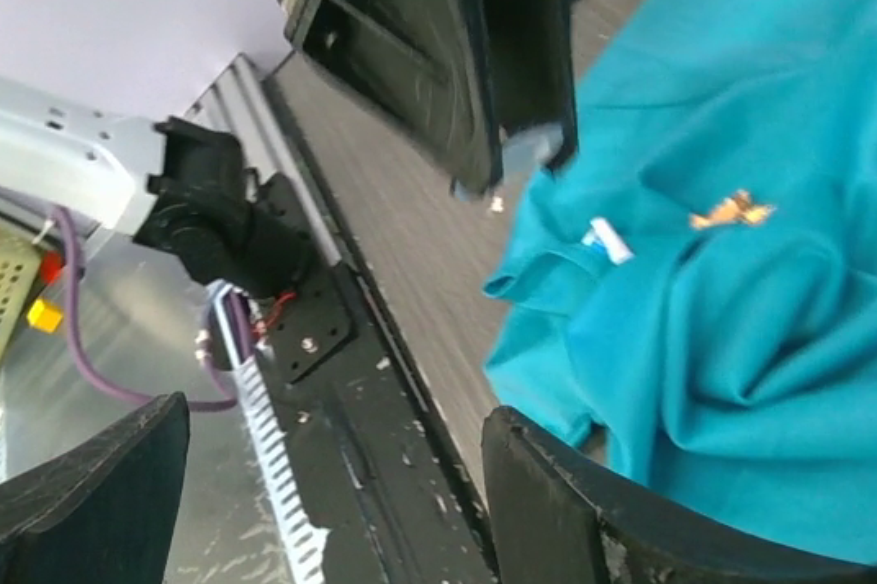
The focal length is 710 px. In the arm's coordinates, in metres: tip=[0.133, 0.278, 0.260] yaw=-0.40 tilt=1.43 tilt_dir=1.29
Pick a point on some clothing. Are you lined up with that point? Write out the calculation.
Clothing: at (797, 354)
Going straight down, the gripper lands at: (679, 573)
Gap right in the picture ≈ 0.073 m
Gap up in the picture ≈ 0.076 m
Picture right, in the arm's axes = (cos(yaw), sin(yaw)) = (cos(-0.40), sin(-0.40)) = (0.921, -0.389)
Picture up, in the arm's axes = (-sin(yaw), cos(yaw)) = (0.389, 0.921)
Move = gap right * picture right + gap up * picture up = 0.073 * (0.921, -0.389) + 0.076 * (0.389, 0.921) = (0.097, 0.042) m
Goal = tip + move = (0.133, 0.278) + (0.097, 0.042) = (0.230, 0.320) m
Length of the move = sqrt(0.097^2 + 0.042^2) = 0.106 m
Lined up (within 0.02 m)? 0.106 >= 0.02, so no
